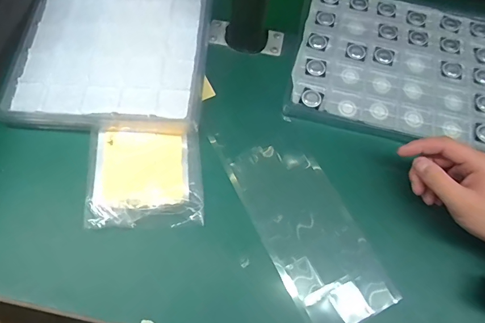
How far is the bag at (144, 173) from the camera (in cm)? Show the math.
Edge pixels: (87, 183), (202, 183)
Real size ≈ 12.5 cm
Size in the image = 202 - 87 = 115 px
Focal length ≈ 370 px
Depth = focal length × real size / size in the image = 370 × 12.5 / 115 = 40.2 cm
